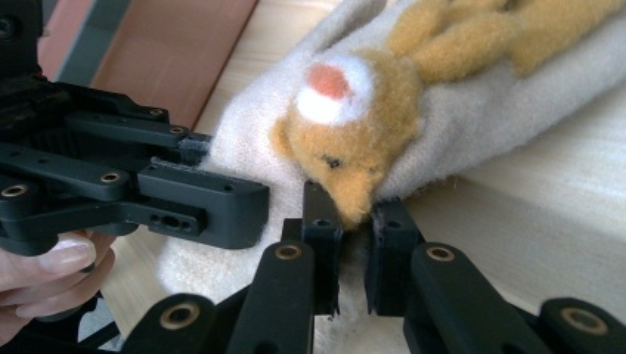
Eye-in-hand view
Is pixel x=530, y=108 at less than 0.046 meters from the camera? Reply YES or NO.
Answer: NO
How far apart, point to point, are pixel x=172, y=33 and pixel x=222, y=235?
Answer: 0.162 meters
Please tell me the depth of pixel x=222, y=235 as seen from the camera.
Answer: 0.107 meters
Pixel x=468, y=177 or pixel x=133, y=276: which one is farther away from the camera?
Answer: pixel x=133, y=276
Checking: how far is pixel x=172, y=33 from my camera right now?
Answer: 0.207 meters
